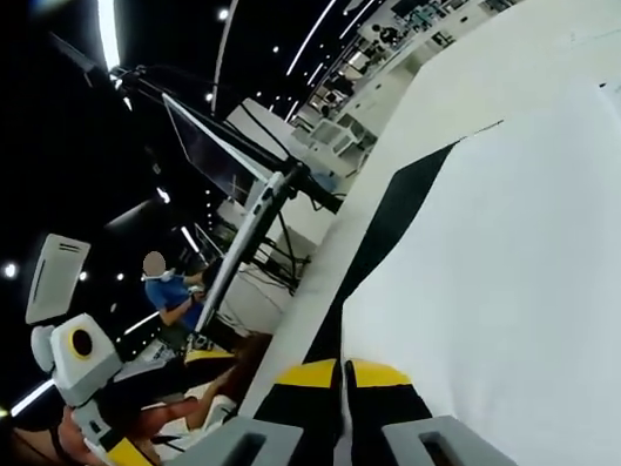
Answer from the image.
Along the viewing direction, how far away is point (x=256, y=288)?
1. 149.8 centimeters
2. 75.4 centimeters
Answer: 1.
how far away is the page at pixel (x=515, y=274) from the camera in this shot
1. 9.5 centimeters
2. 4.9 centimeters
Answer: 1.
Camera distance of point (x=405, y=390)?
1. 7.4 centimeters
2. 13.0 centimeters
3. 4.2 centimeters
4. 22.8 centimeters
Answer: 1.
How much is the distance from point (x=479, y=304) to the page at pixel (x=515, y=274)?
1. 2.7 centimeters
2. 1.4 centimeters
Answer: 1.
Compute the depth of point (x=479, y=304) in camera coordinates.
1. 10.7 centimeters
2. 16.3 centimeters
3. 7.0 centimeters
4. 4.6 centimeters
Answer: 1.
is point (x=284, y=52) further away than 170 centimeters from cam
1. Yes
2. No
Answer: 1.
